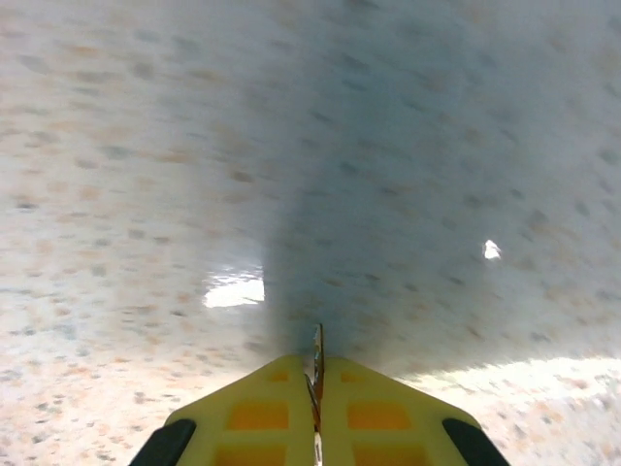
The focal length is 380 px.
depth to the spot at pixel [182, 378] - 10.4 centimeters
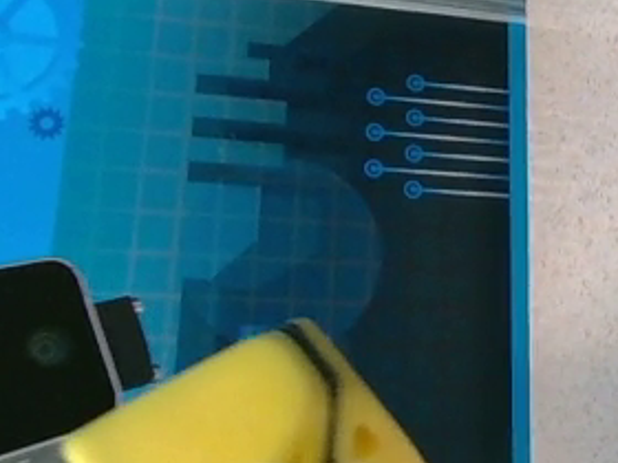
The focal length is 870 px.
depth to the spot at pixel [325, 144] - 83.5 centimeters
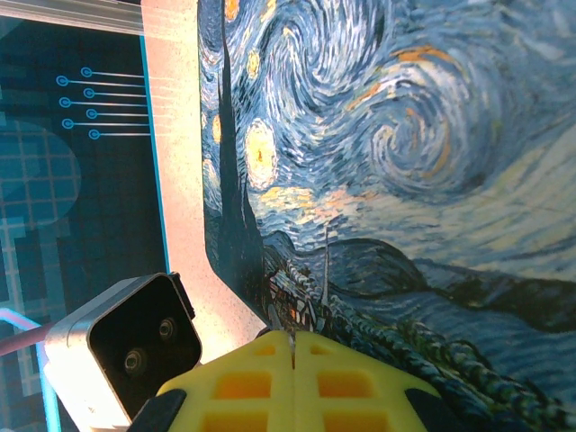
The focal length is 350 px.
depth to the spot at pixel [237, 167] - 12.6 centimeters
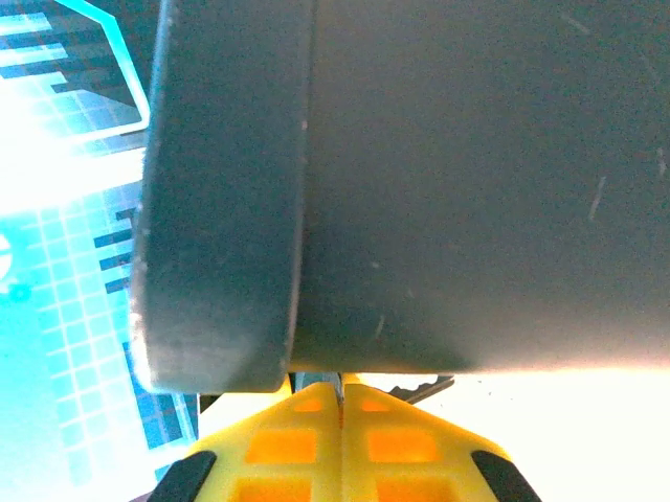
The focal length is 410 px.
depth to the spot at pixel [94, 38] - 52.0 centimeters
